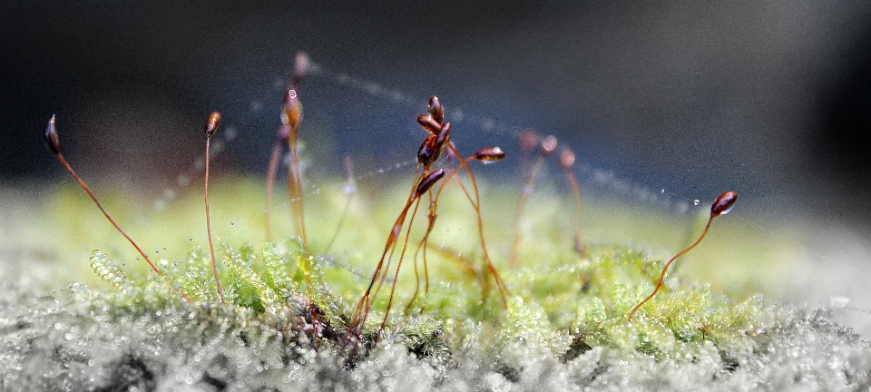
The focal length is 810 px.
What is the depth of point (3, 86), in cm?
8.7
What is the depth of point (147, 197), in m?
0.087
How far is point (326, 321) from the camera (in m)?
0.057
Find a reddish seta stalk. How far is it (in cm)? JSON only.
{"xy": [59, 155], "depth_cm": 5.8}
